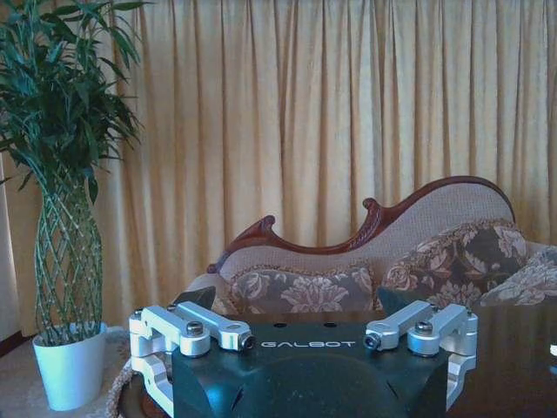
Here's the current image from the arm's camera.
[request] Tell me how far into the scene the point at (470, 220) sits, measured from the camera.
A) 22.0 feet
B) 8.9 feet
C) 14.0 feet
D) 5.6 feet
[reply] D
[request] Is the separation between the point at (386, 14) and the camera under 3 feet?
A) Yes
B) No
[reply] B
[request] What's the 3D distance the point at (219, 211) to the point at (304, 30)?
A) 6.6 feet
B) 4.5 feet
[reply] B
[request] Please estimate how far the point at (386, 14) lies from the point at (480, 58).
A) 1.6 feet
B) 2.4 feet
[reply] B
